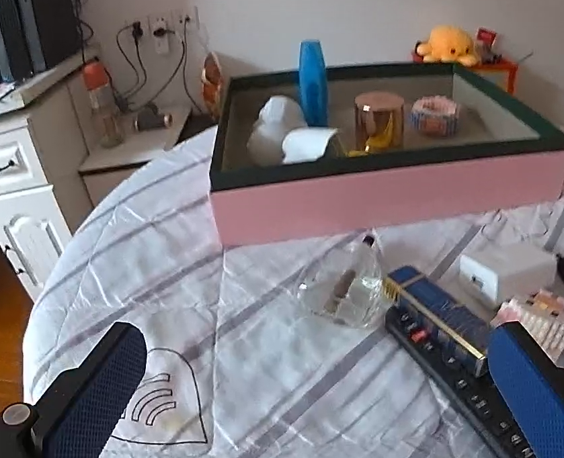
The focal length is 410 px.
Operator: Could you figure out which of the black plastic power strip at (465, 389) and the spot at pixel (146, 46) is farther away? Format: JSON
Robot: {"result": "spot at pixel (146, 46)"}
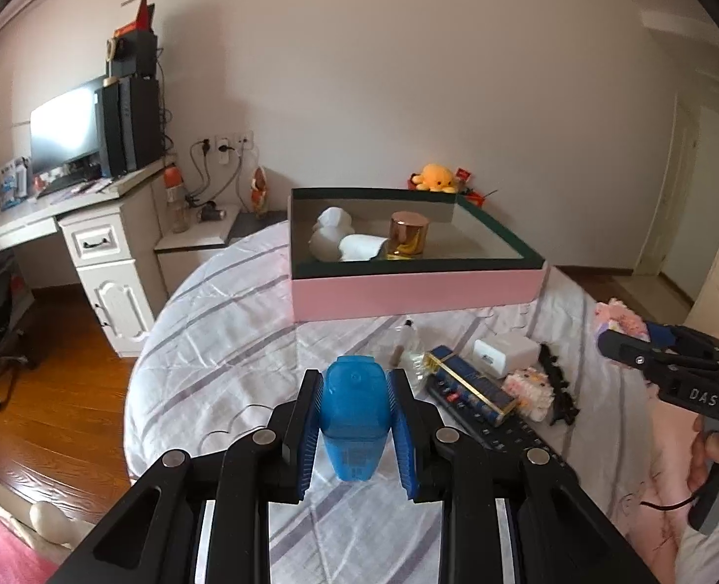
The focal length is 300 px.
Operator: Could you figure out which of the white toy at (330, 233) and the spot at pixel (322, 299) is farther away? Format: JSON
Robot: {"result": "white toy at (330, 233)"}
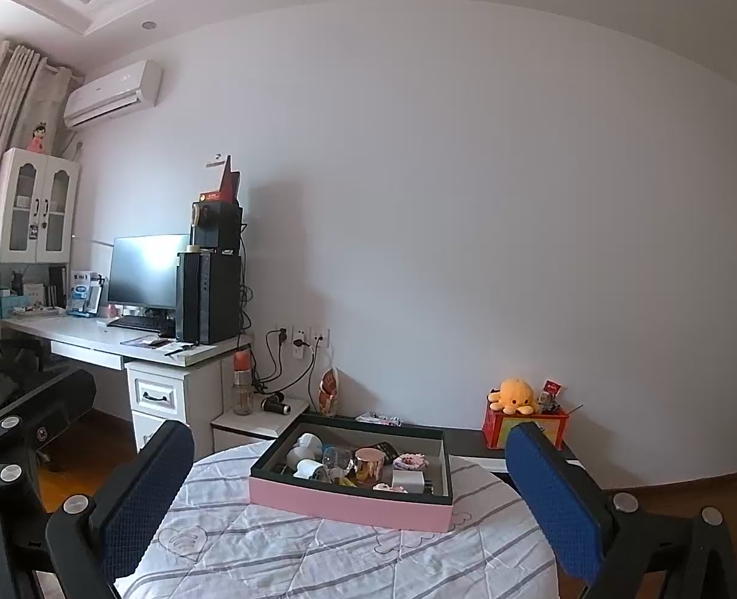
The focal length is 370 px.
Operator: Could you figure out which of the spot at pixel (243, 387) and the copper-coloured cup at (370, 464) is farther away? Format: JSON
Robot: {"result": "spot at pixel (243, 387)"}
